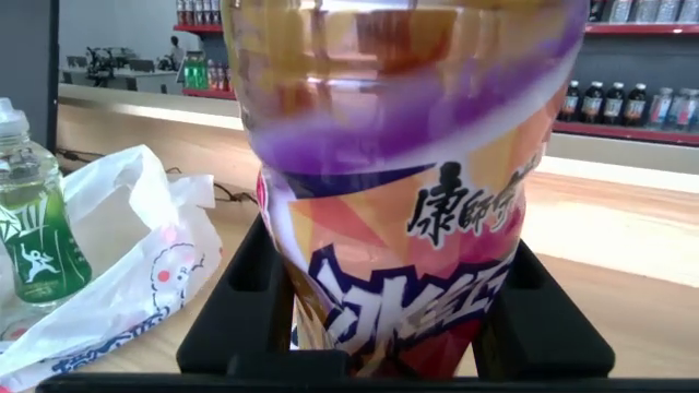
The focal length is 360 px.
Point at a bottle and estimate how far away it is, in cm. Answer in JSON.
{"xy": [615, 94], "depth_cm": 156.7}
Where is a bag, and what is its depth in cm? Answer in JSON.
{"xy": [149, 240], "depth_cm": 38.1}
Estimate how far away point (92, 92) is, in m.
0.806
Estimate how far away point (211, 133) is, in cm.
72.7
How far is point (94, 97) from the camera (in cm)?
75.1
